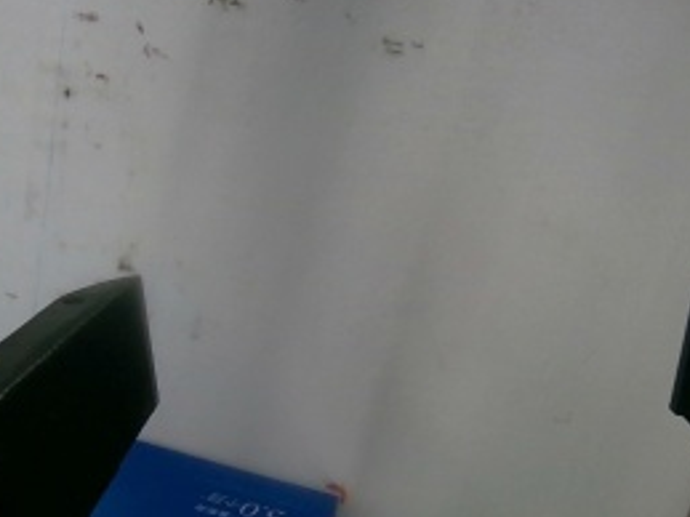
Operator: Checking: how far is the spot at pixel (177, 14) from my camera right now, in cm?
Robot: 23.5 cm from the camera.
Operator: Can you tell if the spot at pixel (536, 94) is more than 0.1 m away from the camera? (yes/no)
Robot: yes
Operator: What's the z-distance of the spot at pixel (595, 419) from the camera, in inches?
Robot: Approximately 9.2 in.
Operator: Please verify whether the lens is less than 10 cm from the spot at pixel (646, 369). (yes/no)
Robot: no
